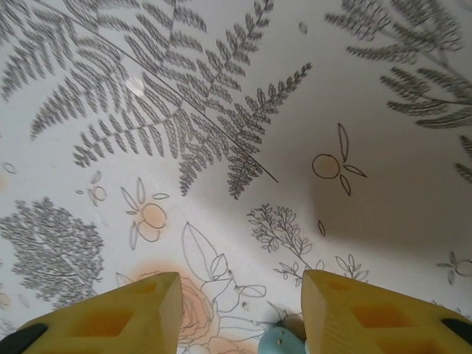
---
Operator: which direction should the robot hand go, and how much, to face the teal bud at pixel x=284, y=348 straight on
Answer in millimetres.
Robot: right: 15 and down: 36
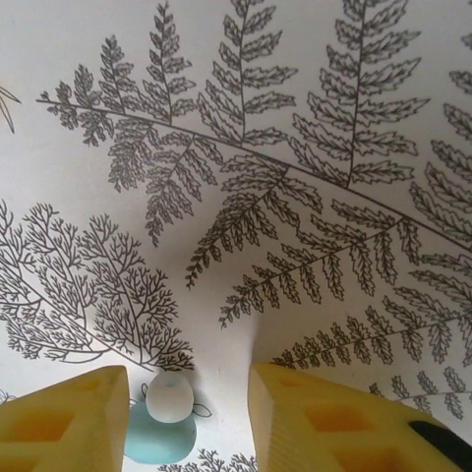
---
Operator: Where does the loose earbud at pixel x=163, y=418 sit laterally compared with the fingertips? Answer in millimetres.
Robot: left: 6
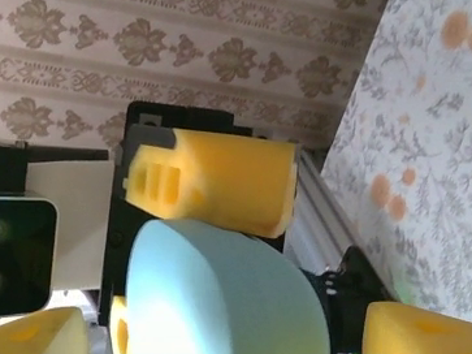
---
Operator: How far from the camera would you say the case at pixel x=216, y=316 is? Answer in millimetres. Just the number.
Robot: 95
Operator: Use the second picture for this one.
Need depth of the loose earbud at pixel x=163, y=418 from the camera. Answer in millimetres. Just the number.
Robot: 95
